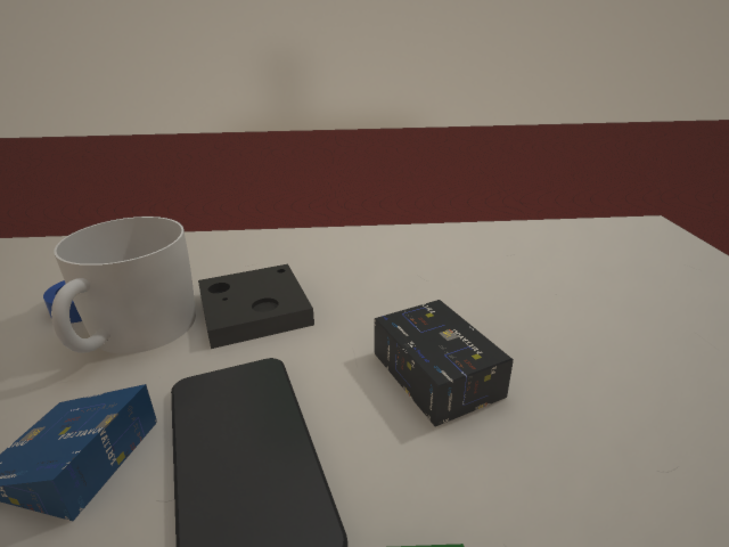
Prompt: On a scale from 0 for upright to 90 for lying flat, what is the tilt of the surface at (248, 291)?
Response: Approximately 90 deg

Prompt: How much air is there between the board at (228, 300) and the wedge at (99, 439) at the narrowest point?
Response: Approximately 7.5 centimeters

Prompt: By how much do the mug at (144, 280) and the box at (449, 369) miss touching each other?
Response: Approximately 15.2 centimeters

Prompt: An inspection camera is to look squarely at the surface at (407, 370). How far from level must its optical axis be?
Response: Approximately 0 deg

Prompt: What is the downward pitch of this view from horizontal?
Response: Approximately 28 deg

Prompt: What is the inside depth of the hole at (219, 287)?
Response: Approximately 0.9 centimeters

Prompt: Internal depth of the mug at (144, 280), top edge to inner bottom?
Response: Approximately 6.9 centimeters

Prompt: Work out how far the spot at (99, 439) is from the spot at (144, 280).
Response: Approximately 11.9 centimeters

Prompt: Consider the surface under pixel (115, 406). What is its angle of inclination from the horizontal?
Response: Approximately 21 deg

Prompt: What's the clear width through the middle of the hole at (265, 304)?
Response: Approximately 2.2 centimeters

